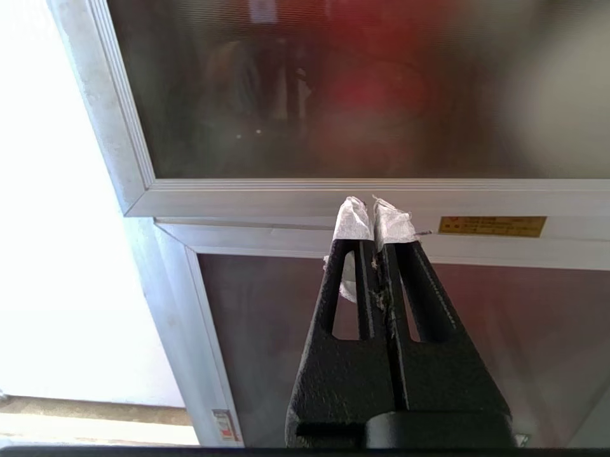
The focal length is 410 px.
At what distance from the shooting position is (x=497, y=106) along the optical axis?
1.002 ft

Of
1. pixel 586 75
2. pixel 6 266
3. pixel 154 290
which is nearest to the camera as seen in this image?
pixel 586 75

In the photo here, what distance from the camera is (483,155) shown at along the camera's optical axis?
1.077ft

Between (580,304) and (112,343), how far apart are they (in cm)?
85.8

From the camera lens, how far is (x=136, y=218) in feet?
1.277

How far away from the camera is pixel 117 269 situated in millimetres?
751

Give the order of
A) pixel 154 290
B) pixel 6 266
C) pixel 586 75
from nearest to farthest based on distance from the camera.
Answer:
pixel 586 75 → pixel 154 290 → pixel 6 266

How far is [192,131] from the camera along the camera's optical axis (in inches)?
13.67

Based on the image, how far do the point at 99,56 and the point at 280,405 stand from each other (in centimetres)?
45.6

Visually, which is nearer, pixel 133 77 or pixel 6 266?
pixel 133 77

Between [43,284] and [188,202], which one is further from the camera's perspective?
[43,284]

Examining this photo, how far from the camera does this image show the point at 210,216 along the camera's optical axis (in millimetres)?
374

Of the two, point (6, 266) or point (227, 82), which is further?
point (6, 266)

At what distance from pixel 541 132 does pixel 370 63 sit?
147 mm

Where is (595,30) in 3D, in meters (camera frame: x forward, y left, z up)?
(0.267, -0.201, 0.138)

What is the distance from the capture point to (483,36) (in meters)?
0.279

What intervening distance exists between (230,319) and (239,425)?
231 mm

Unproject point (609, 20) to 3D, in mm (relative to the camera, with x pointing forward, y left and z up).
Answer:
(263, -208, 143)

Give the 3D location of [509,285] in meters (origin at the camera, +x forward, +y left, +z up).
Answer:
(0.390, -0.201, -0.056)

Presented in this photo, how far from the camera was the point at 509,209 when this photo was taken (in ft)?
1.114

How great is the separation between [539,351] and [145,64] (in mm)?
486

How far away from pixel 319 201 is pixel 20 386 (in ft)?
3.486

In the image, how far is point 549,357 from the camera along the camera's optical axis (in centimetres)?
45.0
